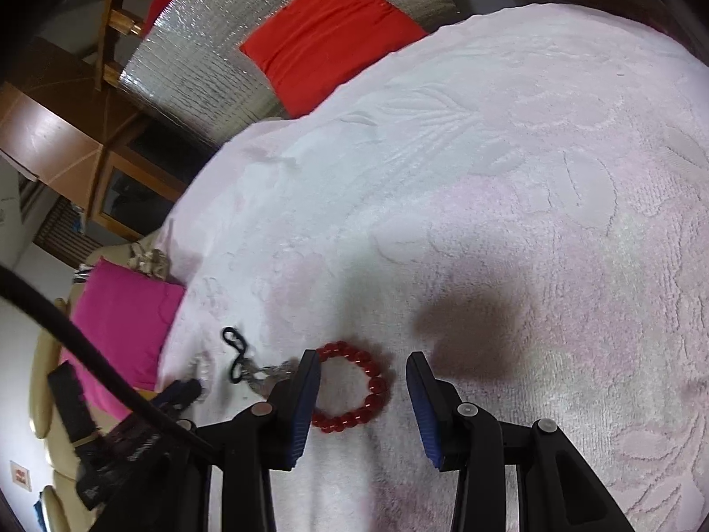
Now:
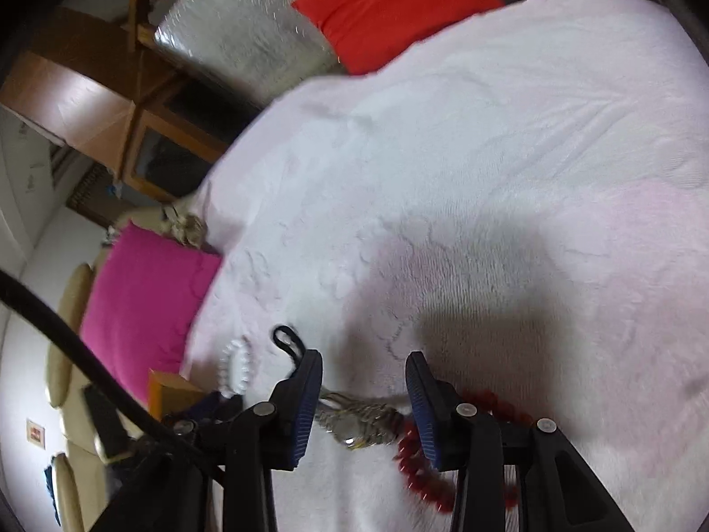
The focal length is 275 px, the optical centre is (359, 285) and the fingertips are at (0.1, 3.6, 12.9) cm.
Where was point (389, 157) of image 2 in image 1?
[301, 194]
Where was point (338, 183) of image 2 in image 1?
[267, 217]
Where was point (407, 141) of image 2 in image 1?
[313, 180]
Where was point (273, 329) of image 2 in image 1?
[223, 330]
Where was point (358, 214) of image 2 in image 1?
[278, 239]
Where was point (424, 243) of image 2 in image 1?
[309, 254]
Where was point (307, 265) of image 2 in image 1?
[246, 282]
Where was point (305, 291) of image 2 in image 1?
[243, 300]
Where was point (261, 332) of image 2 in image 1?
[216, 337]
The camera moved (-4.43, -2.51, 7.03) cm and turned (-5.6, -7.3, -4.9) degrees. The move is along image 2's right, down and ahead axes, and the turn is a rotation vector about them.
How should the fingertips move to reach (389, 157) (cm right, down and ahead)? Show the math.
Match in image 1: (301, 194)
Lens distortion: too large to triangulate
Depth ≈ 21.3 cm
Right of the camera ≈ 2.5 cm
Down from the camera ≈ -10.7 cm
Offset = (right, down, depth) - fingertips = (2.5, -10.7, 21.3) - (0.1, 3.6, 12.9) = (2.4, -14.3, 8.4) cm
Is that point where the fingertips would close? no
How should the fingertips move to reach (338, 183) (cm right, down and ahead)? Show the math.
Match in image 1: (267, 217)
Lens distortion: too large to triangulate
Depth ≈ 25.6 cm
Right of the camera ≈ -2.1 cm
Down from the camera ≈ -10.0 cm
Offset = (right, down, depth) - fingertips = (-2.1, -10.0, 25.6) - (0.1, 3.6, 12.9) = (-2.2, -13.6, 12.7) cm
Is that point where the fingertips would close? no
